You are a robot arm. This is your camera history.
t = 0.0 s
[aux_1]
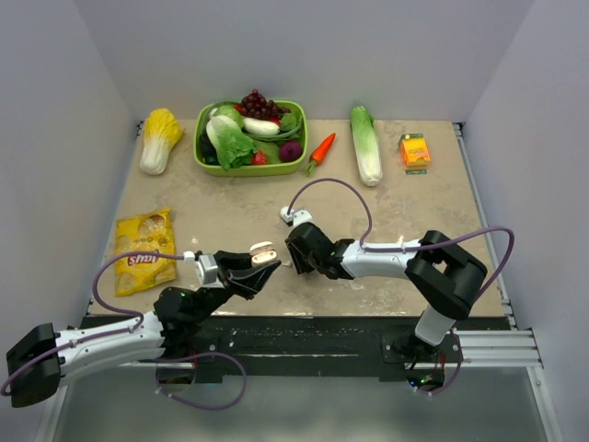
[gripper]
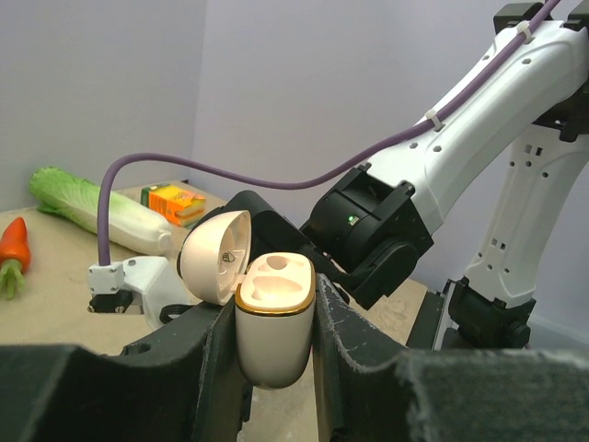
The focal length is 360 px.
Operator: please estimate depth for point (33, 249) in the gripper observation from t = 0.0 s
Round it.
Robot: 55 centimetres
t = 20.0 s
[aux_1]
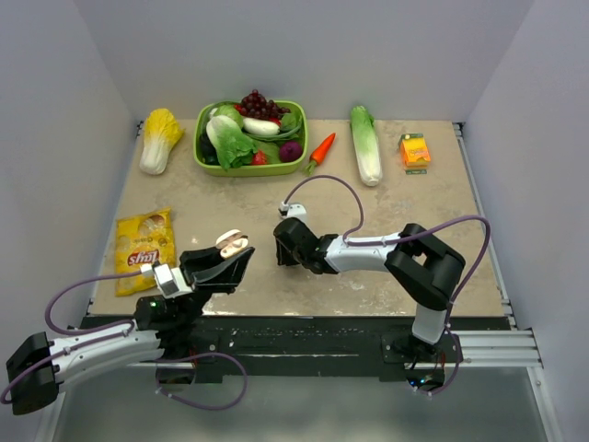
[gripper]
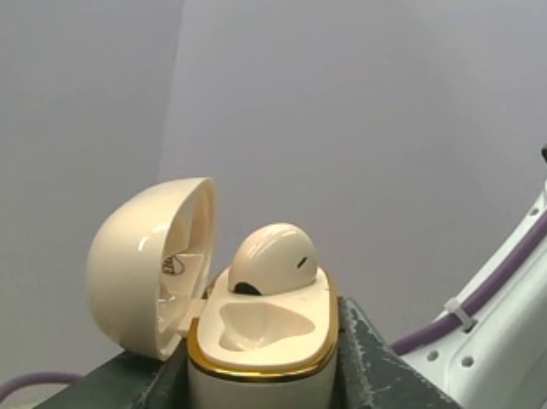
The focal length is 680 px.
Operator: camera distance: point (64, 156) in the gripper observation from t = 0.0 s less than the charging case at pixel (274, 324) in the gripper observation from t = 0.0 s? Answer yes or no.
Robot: no
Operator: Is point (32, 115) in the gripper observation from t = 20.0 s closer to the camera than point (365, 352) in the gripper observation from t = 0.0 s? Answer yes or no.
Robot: no
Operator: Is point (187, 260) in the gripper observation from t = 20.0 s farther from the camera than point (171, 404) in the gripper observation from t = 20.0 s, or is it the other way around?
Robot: point (187, 260) in the gripper observation from t = 20.0 s
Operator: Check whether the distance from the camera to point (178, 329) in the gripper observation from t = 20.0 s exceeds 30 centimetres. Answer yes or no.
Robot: no
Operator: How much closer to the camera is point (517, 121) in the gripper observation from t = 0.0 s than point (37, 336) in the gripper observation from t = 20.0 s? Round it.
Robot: 66 centimetres
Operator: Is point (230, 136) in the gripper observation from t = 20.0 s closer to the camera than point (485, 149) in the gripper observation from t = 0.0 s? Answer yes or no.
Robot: no
